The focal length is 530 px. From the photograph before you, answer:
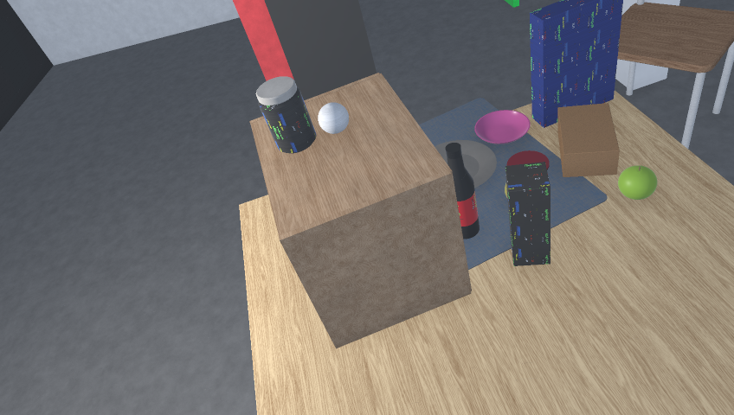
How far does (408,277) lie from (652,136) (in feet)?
2.358

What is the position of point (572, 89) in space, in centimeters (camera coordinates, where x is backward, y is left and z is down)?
(-129.5, -50.6, -29.1)

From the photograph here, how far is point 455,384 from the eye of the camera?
0.915 m

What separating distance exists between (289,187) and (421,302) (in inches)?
13.40

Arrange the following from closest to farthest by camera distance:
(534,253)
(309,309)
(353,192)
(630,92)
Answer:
(353,192) → (534,253) → (309,309) → (630,92)

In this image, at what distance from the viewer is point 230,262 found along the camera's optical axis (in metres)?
2.388

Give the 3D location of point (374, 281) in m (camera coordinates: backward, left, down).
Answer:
(-0.930, -0.013, 0.131)

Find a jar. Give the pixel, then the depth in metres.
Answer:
[286, 114], 0.899 metres

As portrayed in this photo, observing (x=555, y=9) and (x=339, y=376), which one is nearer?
(x=339, y=376)

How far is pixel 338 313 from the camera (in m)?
0.956

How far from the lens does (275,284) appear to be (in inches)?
46.45

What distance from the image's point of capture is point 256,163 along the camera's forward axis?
113.94 inches

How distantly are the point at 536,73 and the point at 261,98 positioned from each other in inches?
28.01

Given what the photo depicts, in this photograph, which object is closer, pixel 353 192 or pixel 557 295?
pixel 353 192

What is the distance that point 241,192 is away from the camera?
2.741 m

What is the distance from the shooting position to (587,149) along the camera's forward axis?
3.769ft

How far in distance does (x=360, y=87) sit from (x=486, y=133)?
445 mm

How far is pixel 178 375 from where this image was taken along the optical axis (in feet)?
6.600

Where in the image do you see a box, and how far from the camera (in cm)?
(587, 141), 116.6 cm
